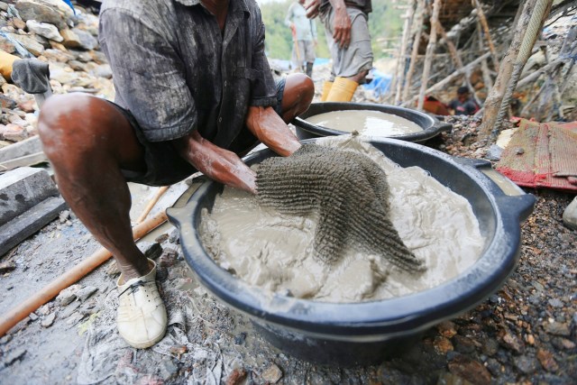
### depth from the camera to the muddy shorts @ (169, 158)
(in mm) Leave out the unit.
829

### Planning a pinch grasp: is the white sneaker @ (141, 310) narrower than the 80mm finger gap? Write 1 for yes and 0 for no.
0

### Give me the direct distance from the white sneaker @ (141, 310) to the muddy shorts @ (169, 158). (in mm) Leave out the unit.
350

